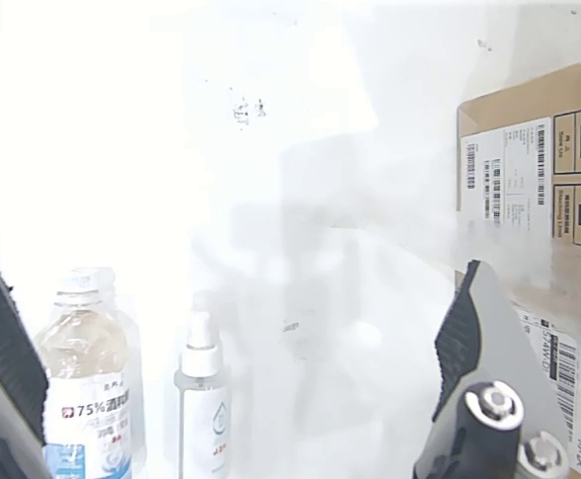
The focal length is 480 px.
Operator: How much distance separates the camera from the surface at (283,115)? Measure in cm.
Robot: Approximately 35.3 cm.
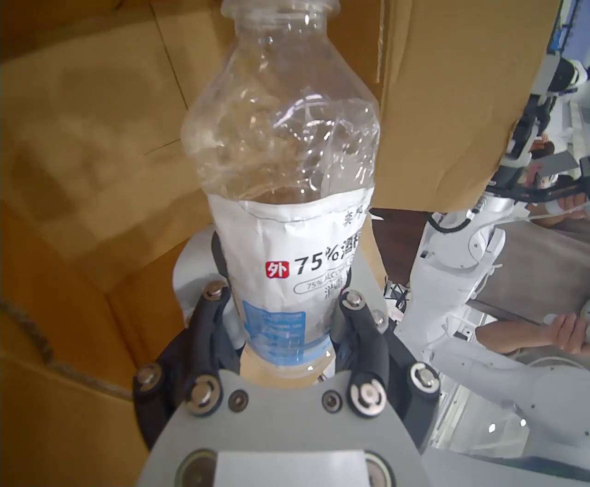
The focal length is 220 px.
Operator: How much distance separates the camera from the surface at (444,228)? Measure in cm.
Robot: Approximately 31.9 cm.
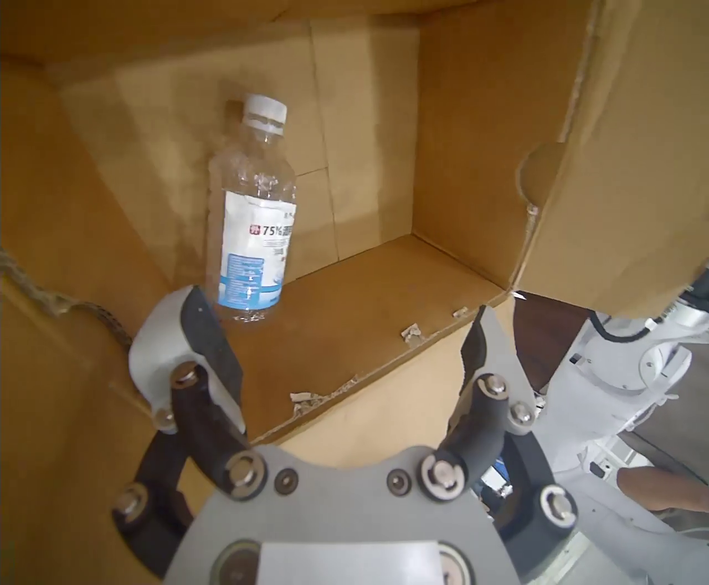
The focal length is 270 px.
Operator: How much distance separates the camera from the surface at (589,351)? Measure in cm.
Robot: Approximately 31.9 cm.
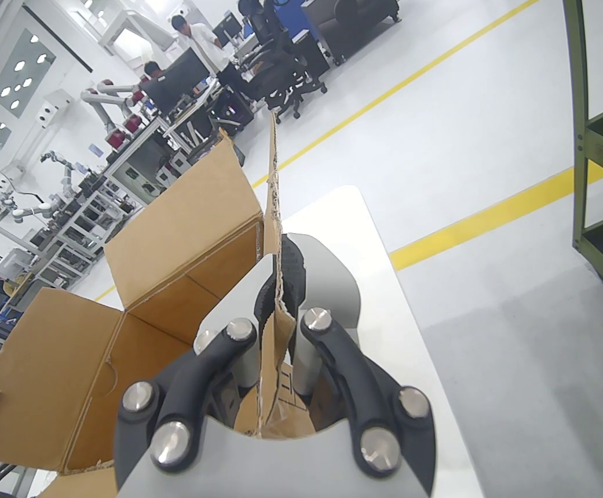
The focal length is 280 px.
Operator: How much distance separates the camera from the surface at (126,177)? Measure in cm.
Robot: Approximately 324.4 cm.
